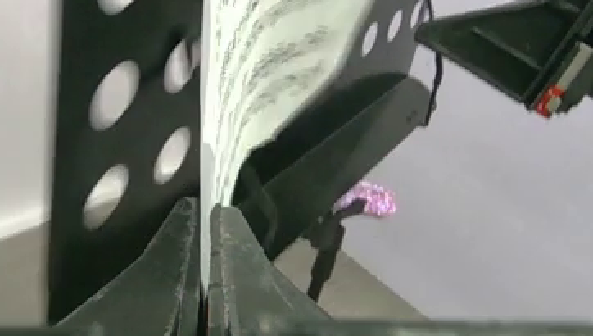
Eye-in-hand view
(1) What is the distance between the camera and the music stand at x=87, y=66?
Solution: about 0.217m
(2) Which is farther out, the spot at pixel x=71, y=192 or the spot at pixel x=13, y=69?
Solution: the spot at pixel x=13, y=69
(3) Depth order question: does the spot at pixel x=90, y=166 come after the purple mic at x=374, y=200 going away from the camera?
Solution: no
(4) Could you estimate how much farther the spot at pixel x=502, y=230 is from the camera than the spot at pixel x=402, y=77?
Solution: about 0.403m
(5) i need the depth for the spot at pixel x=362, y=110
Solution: about 0.488m
